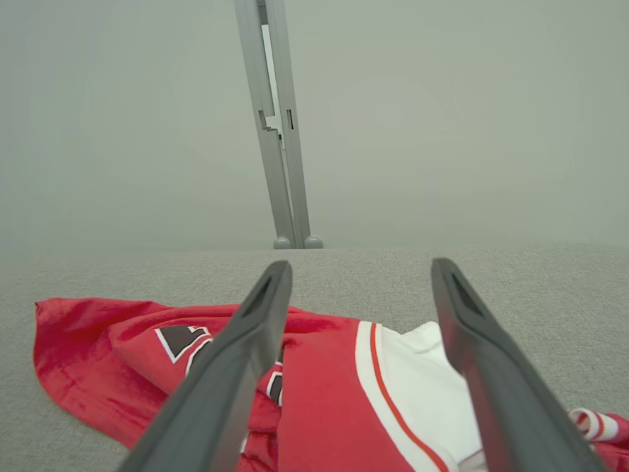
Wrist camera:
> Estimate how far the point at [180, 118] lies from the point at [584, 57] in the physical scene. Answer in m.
0.717
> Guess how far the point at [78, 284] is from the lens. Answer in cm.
42.2
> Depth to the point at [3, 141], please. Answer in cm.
77.2
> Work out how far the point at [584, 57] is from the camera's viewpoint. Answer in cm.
53.4
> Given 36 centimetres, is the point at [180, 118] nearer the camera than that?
nope
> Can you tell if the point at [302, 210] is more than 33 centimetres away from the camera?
yep
